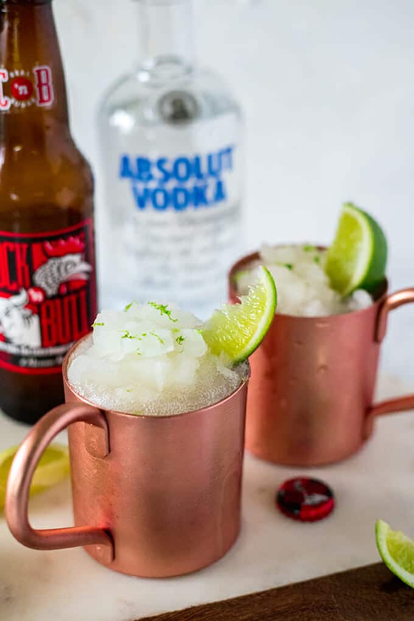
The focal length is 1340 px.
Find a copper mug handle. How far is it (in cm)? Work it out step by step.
Location: (28, 470)
Opposite edges: (50, 549), (55, 407)
Apparent size = √((55 - 50)² + (549 - 407)²) = 142 px
Physical size ≈ 6.1 cm
Depth = focal length × physical size / apparent size = 1340 × 6.1 / 142 = 57.6 cm
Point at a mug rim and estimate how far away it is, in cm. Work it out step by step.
Location: (142, 416)
Opposite edges: (64, 380), (235, 396)
Apparent size = √((235 - 64)² + (396 - 380)²) = 172 px
Physical size ≈ 7.8 cm
Depth = focal length × physical size / apparent size = 1340 × 7.8 / 172 = 60.8 cm
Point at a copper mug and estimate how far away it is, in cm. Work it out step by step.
Location: (139, 484)
Opposite edges: (7, 483), (240, 484)
Apparent size = √((240 - 7)² + (484 - 483)²) = 233 px
Physical size ≈ 10.6 cm
Depth = focal length × physical size / apparent size = 1340 × 10.6 / 233 = 61.0 cm
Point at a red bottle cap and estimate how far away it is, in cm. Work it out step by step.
Location: (305, 499)
Opposite edges: (276, 495), (335, 502)
Apparent size = √((335 - 276)² + (502 - 495)²) = 59 px
Physical size ≈ 3.0 cm
Depth = focal length × physical size / apparent size = 1340 × 3.0 / 59 = 68.1 cm
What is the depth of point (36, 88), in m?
0.70
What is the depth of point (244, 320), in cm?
61.9
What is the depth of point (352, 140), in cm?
102.5
